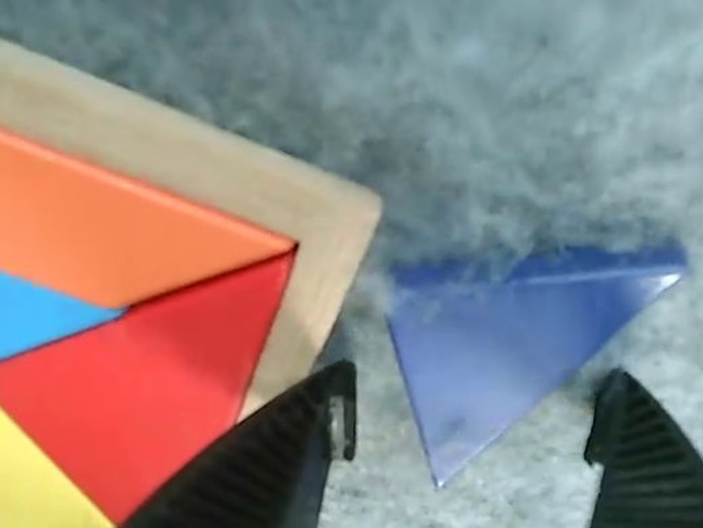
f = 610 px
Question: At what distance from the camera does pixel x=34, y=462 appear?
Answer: 13.1 cm from the camera.

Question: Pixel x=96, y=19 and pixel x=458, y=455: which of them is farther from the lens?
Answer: Pixel x=458, y=455.

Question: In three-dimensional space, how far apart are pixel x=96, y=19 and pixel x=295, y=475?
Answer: Straight line: 7.4 cm.

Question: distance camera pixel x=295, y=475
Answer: The camera is 9.3 cm from pixel x=295, y=475.

